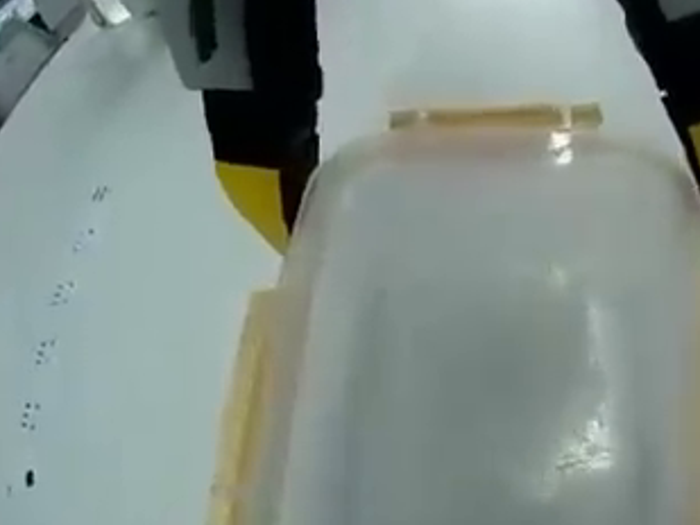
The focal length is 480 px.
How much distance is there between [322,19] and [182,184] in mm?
172

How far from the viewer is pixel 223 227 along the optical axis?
10.16 inches

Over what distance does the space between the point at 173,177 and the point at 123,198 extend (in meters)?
0.052

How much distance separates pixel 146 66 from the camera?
46.2cm

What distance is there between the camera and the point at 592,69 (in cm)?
22.6

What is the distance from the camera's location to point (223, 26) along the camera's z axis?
99 mm

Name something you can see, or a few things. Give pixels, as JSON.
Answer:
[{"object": "white table", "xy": [55, 356]}, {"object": "clear plastic container", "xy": [483, 444]}]

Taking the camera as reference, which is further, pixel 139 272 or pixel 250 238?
pixel 139 272

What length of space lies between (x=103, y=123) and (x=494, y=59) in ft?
1.242

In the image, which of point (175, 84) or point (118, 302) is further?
point (175, 84)

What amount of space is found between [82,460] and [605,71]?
0.358 m

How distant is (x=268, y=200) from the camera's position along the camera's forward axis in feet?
0.432

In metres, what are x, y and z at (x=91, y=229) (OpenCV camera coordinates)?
(-0.198, -0.033, 0.327)

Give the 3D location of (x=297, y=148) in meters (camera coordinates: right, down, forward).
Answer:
(-0.014, -0.029, 0.122)

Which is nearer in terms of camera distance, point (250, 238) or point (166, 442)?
point (166, 442)

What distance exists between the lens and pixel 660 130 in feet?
0.623

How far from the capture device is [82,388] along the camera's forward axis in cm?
24.9

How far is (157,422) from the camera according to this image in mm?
212
